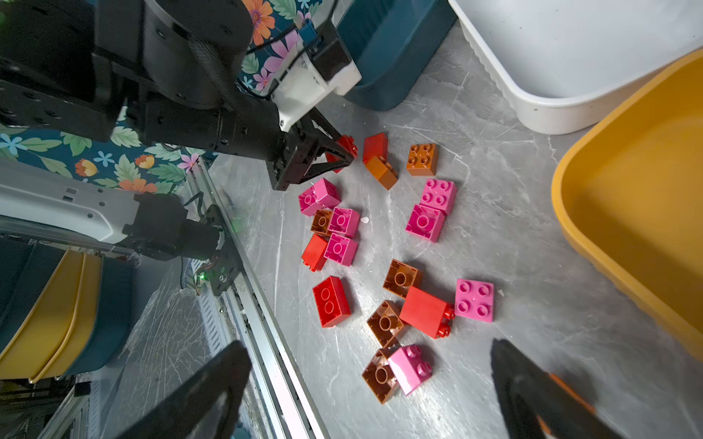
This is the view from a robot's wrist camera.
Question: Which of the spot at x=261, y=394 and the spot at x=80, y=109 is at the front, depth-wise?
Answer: spot at x=80, y=109

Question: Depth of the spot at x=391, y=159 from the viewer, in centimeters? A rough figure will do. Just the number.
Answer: 35

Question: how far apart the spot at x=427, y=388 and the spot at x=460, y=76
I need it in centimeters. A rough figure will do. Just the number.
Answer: 35

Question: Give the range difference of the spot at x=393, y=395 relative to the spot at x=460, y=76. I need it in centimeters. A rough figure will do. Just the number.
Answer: -9

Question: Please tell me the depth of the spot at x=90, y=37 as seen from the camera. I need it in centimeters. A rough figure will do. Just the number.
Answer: 16

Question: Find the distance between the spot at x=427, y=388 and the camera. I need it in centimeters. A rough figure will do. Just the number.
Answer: 24

